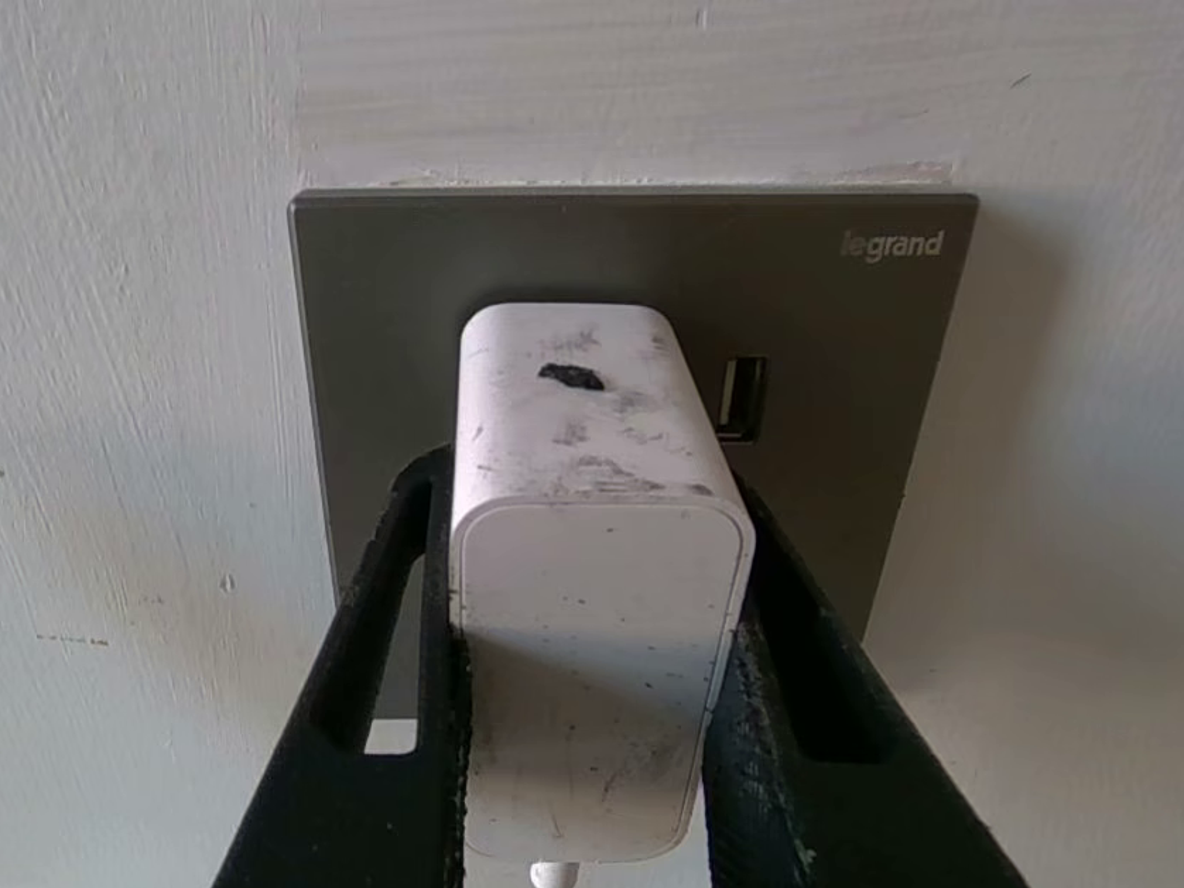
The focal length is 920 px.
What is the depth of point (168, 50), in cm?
12.4
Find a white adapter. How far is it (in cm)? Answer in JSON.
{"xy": [598, 513], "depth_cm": 9.1}
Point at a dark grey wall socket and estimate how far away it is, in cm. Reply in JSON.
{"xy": [800, 284], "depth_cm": 13.4}
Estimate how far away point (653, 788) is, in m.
0.112
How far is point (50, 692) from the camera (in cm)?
17.7
